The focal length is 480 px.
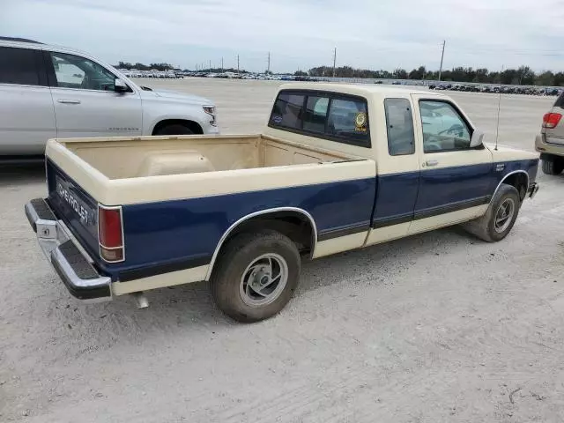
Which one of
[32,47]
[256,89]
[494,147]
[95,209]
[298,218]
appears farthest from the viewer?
[256,89]

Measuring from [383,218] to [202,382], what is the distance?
2083 mm

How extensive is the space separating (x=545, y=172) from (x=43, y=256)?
9.23m

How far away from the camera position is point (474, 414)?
279cm

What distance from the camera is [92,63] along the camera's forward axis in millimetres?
7129

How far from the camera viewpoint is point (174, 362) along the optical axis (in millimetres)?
3125

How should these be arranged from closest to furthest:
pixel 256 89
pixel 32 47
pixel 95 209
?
pixel 95 209 → pixel 32 47 → pixel 256 89

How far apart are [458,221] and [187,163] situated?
288 cm

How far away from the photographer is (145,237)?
9.42 ft

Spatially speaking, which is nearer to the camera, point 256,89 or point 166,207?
point 166,207

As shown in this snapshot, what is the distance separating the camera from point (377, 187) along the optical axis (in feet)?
13.1

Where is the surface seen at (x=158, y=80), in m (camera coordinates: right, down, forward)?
(-13.45, -14.22, 51.84)

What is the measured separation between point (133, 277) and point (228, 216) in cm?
71

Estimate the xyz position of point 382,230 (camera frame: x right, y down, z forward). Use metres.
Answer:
(0.89, 0.17, 4.22)

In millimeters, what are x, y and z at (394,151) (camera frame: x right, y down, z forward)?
(965, -518, 4098)

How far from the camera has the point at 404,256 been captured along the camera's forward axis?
198 inches

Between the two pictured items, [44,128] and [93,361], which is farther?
[44,128]

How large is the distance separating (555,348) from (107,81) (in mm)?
6736

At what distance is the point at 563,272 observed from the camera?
4809 mm

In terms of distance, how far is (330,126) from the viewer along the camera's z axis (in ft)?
14.7

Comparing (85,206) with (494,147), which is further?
(494,147)

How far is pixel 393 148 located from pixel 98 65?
5113 mm

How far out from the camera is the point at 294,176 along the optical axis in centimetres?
344
